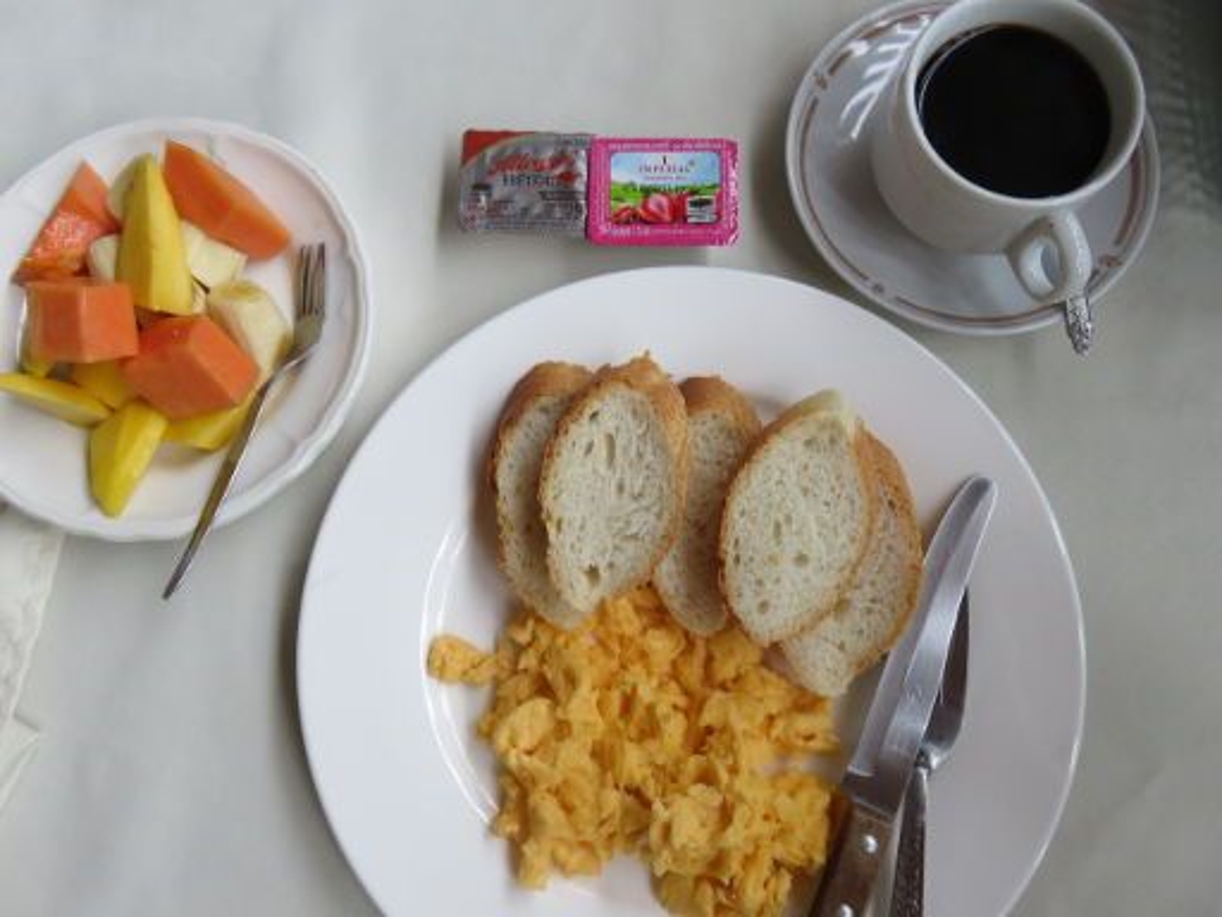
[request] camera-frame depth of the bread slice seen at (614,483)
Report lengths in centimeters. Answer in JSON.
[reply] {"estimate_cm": 54.0}
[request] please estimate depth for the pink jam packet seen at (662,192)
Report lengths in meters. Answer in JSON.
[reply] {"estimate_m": 0.565}
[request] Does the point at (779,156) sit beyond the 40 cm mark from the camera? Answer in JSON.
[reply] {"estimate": true}
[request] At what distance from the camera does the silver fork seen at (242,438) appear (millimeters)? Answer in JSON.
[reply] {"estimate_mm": 547}
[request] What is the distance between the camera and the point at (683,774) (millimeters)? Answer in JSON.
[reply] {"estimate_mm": 525}
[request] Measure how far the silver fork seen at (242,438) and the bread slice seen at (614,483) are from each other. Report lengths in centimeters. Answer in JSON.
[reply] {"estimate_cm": 12.3}
